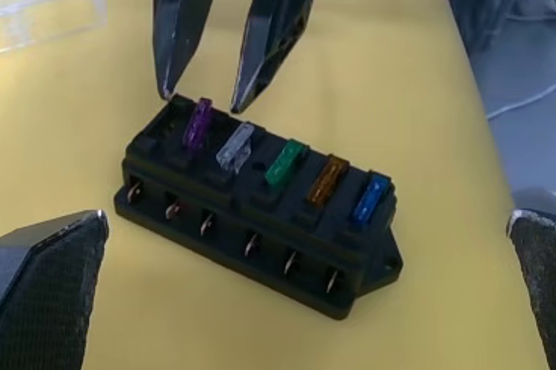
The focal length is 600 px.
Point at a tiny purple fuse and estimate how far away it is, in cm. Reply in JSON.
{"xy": [197, 130], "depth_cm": 20.7}
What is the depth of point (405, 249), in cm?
22.5
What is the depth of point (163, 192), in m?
0.210
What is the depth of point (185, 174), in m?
0.200
